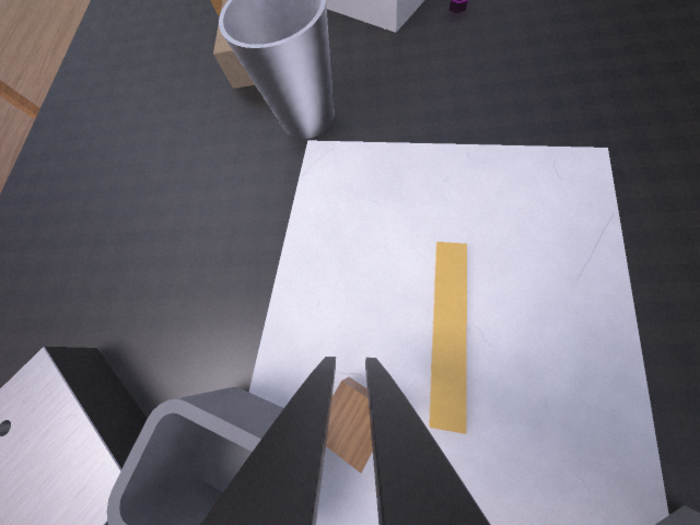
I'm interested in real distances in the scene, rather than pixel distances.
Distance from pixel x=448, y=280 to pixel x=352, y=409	10.1 centimetres
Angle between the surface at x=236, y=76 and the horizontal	90 degrees
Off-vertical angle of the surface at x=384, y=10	0 degrees
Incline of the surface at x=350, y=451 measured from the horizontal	0 degrees
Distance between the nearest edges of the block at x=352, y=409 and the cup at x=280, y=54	19.4 centimetres
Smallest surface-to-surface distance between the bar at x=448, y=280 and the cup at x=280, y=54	14.0 centimetres
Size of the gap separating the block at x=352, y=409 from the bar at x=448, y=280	2.3 centimetres
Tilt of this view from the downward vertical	20 degrees
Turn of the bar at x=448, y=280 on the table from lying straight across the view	82 degrees
